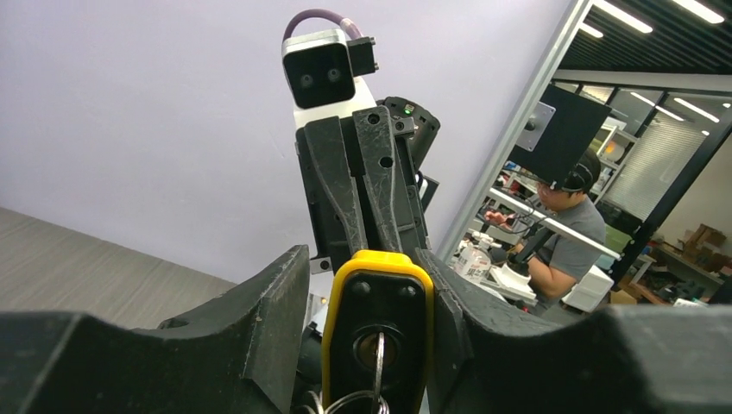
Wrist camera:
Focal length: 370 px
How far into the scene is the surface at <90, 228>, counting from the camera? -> 808 millimetres
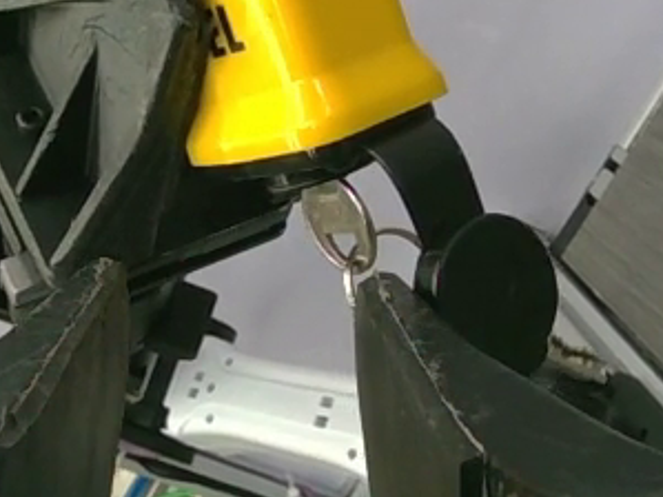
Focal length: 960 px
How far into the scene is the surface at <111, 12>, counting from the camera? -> 159 millimetres
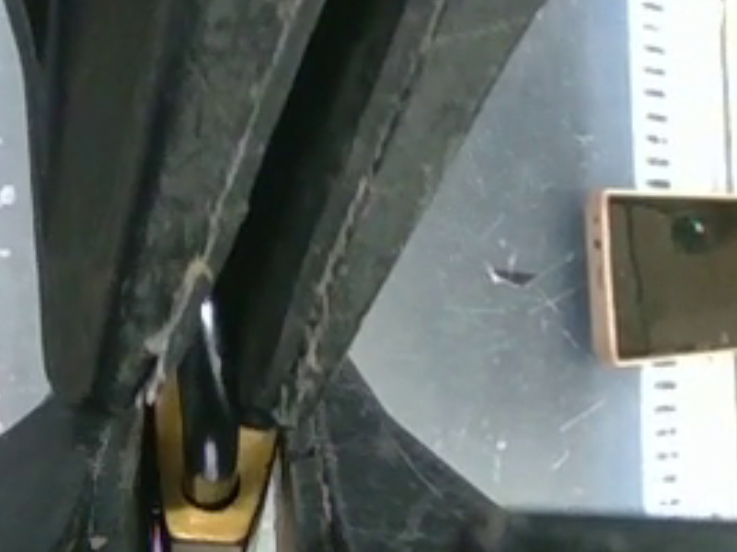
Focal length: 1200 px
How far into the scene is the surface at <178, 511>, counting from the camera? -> 106 millimetres
